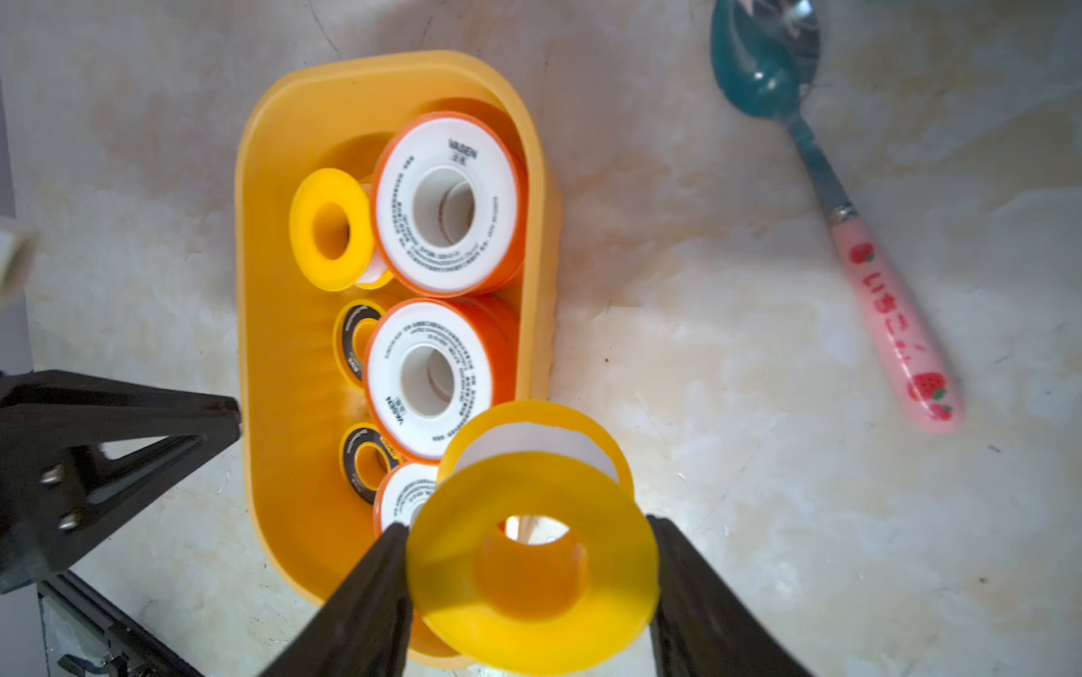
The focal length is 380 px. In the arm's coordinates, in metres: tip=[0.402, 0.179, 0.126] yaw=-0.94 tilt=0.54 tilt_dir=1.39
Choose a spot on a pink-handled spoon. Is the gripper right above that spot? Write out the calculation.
Pink-handled spoon: pixel (895, 340)
Spot straight below the gripper: (613, 416)
Error right in the picture: about 0.108 m
Error up in the picture: about 0.044 m
Picture right, in the arm's axes = (cos(yaw), sin(yaw)) = (cos(-0.94), sin(-0.94)) = (0.590, -0.808)
Picture up, in the arm's axes = (-sin(yaw), cos(yaw)) = (0.808, 0.590)
Move = error right * picture right + error up * picture up = 0.108 * (0.590, -0.808) + 0.044 * (0.808, 0.590) = (0.099, -0.061) m
New position = tip + move = (0.402, 0.179) + (0.099, -0.061) = (0.501, 0.118) m
Length of the move = sqrt(0.099^2 + (-0.061)^2) = 0.116 m
Lined up (within 0.02 m)? 0.116 >= 0.02, so no
